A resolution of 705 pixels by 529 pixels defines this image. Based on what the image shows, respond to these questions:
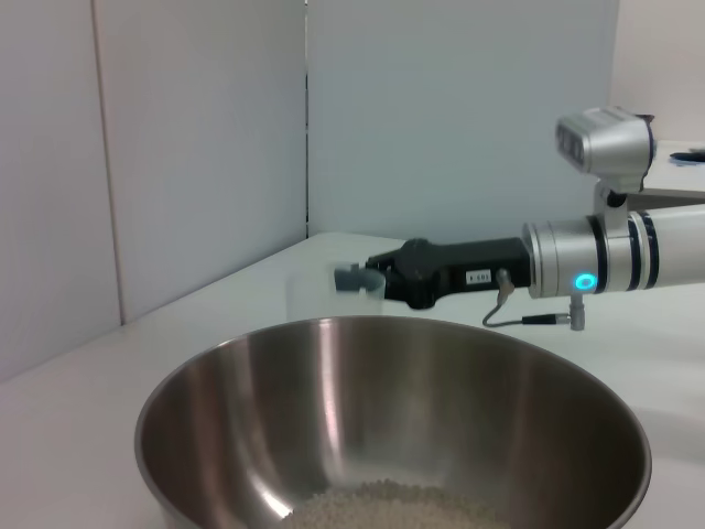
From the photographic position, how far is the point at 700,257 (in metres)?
0.437

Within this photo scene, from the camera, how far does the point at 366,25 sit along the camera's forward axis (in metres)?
0.886

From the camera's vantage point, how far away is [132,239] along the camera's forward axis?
62.4cm

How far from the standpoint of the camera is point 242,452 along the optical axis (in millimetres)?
356

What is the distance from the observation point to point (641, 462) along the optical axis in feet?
0.848

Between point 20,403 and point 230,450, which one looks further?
point 20,403

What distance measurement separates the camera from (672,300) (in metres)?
0.712

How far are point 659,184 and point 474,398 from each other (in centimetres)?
148.3

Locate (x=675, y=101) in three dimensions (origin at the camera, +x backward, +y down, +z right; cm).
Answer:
(-246.1, -60.2, 120.0)

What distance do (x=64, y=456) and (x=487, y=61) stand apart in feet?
2.224

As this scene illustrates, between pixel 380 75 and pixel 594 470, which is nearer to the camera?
pixel 594 470

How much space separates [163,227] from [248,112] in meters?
0.196

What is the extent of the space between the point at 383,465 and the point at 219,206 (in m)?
0.437

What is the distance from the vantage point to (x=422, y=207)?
3.063ft

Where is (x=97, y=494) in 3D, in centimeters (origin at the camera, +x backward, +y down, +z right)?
(-38.4, 12.9, -14.0)

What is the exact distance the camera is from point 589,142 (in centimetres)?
40.0

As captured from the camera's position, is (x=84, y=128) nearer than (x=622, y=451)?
No

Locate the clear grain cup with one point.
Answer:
[321, 299]
